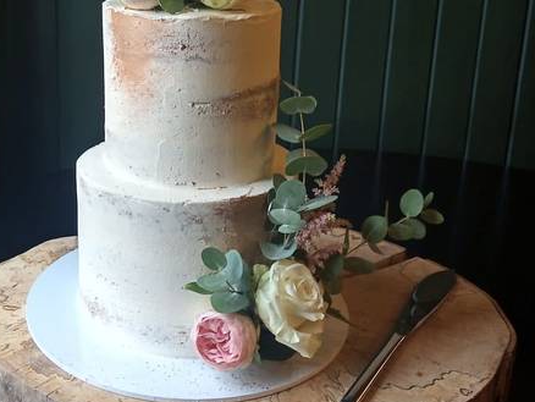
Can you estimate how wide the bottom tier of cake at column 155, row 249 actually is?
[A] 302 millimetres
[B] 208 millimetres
B

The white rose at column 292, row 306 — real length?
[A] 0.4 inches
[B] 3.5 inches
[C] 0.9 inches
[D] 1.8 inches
B

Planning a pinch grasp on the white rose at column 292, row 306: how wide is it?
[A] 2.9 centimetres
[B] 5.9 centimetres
B

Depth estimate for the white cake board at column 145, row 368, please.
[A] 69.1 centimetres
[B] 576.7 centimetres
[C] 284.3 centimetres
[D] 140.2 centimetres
D

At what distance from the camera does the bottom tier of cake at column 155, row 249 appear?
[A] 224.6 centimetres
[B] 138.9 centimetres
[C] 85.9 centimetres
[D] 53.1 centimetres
B

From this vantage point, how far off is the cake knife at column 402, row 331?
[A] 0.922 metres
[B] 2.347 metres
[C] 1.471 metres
C

